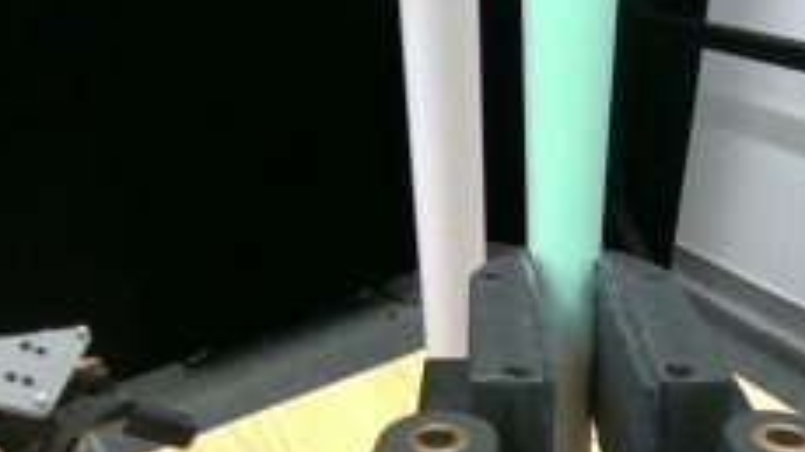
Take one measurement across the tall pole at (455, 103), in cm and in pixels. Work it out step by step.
Actual span ≈ 1.8 cm
Endpoints: (409, 105), (482, 102)
Span in pixels = √((482 - 409)² + (105 - 102)²) = 73 px
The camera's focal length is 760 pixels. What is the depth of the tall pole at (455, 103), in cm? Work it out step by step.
Distance = focal length · actual span / span in pixels = 760 · 1.8 / 73 = 18.7 cm
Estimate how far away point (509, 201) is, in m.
1.927
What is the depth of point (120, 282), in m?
1.449
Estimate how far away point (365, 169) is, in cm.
167.7
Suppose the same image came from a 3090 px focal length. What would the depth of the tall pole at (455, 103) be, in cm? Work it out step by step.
Distance = focal length · actual span / span in pixels = 3090 · 1.8 / 73 = 76.2 cm
